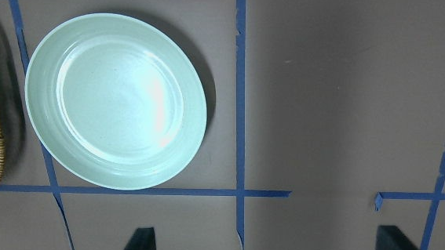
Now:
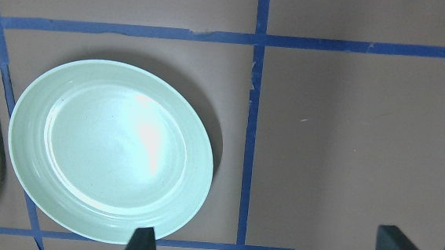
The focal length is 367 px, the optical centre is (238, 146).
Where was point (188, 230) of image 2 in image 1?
[189, 176]
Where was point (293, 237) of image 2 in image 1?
[289, 180]
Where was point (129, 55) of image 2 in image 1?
[126, 11]
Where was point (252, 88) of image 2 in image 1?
[237, 33]
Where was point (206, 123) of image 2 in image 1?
[198, 70]
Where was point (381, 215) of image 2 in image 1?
[371, 152]
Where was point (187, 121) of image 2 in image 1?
[181, 67]
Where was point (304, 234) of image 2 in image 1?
[299, 176]
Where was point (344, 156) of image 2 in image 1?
[329, 94]
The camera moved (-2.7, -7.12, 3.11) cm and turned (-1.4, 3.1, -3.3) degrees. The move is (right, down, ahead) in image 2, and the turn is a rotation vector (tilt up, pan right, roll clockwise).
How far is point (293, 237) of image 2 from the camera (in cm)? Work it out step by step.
Match in image 1: (289, 180)
Lens distortion: small
Without the rotation = (289, 180) rotated by (1.4, -3.1, 3.3) degrees = (267, 173)
Disparity in y = 173 - 237 = -64 px
Pixels from centre = 173 - 146 = 27 px
Depth = (focal length * move down - pixels from centre * move ahead) / disparity = (367 * (-7.12) - 27 * 3.11) / (-64) = (-2613.04 - 83.97) / (-64) = -2697.01 / (-64) = 42.1 cm
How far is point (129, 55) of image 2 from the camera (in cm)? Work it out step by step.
Match in image 1: (126, 11)
Lens distortion: small
Without the rotation = (126, 11) rotated by (1.4, -3.1, 3.3) degrees = (111, -9)
Disparity in y = -9 - 55 = -64 px
Pixels from centre = -9 - 146 = -155 px
Depth = (focal length * move down - pixels from centre * move ahead) / disparity = (367 * (-7.12) - (-155) * 3.11) / (-64) = (-2613.04 - (-482.05)) / (-64) = -2130.99 / (-64) = 33.3 cm
